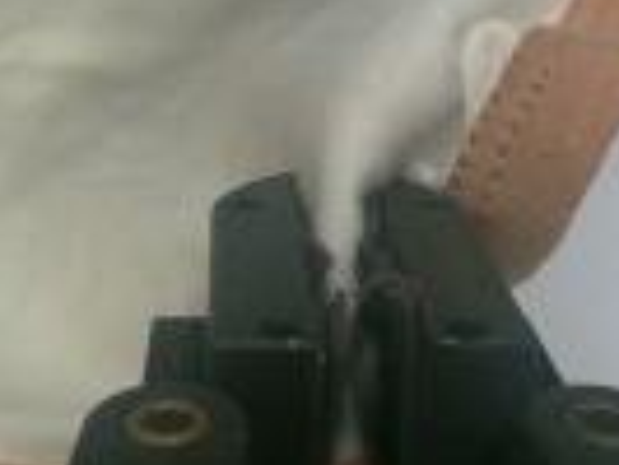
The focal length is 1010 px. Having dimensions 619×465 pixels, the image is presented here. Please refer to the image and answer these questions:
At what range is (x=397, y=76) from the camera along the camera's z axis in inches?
4.63

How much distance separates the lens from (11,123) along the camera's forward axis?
0.17 meters

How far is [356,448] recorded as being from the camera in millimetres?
92

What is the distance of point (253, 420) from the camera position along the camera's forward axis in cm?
8.1

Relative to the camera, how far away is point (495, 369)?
0.08m

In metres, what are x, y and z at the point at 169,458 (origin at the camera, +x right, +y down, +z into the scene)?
(-0.010, 0.016, 0.069)

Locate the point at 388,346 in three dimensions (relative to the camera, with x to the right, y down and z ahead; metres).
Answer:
(0.006, 0.010, 0.086)

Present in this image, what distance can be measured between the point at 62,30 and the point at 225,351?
0.12 meters

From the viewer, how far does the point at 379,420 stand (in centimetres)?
8.8

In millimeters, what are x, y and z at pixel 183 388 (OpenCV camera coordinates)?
(-10, 12, 76)

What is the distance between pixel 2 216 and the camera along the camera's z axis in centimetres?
16.6

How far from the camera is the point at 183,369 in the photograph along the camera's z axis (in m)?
0.09

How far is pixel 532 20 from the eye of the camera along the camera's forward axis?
120 millimetres
